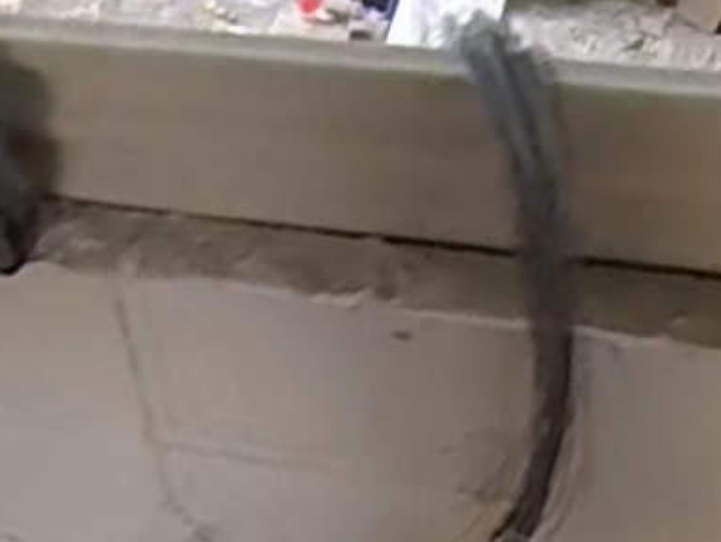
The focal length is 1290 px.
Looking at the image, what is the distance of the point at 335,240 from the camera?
100.9 cm

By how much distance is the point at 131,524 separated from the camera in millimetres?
1238

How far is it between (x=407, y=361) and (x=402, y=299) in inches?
2.63

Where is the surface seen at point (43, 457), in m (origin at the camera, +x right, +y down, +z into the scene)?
(-0.300, 0.177, 1.227)

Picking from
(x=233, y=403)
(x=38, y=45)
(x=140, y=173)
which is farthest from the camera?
(x=233, y=403)

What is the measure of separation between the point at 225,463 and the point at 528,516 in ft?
1.013

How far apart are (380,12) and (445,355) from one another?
1.716m

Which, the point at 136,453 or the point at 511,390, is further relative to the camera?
the point at 136,453

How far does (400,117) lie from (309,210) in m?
0.120

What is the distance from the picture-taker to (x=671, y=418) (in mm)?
940

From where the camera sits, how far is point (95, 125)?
0.963 metres

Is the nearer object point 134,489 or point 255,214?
point 255,214

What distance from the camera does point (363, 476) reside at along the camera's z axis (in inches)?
44.46

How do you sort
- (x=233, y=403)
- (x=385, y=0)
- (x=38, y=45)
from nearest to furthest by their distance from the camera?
(x=38, y=45) → (x=233, y=403) → (x=385, y=0)

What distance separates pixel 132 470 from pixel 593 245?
1.625 feet

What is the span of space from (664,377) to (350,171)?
0.276 meters

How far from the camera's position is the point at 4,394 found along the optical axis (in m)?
1.180

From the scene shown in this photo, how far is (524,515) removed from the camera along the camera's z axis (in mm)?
967

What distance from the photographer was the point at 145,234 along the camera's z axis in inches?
40.19

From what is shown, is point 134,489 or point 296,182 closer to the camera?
point 296,182

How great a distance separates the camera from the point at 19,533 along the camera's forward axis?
129.4 cm

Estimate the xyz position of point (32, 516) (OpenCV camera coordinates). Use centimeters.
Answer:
(-32.5, 24.4, 128.2)

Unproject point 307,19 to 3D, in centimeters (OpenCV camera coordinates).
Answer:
(-10.1, -48.0, 246.2)
